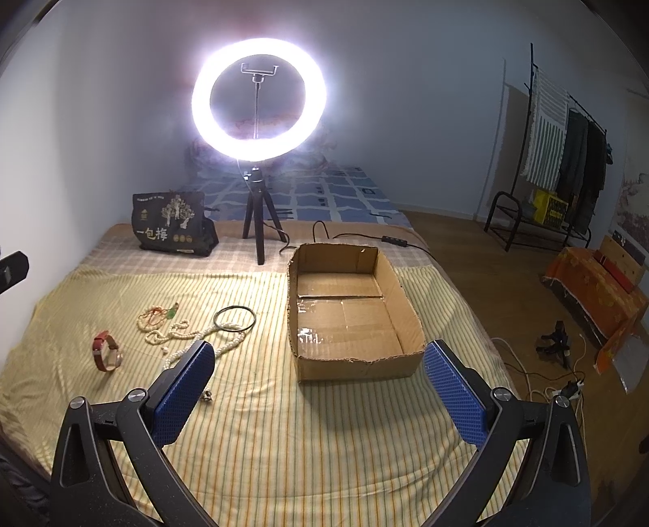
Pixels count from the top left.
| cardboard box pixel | (x=350, y=360) |
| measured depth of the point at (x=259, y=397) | 27.5cm |
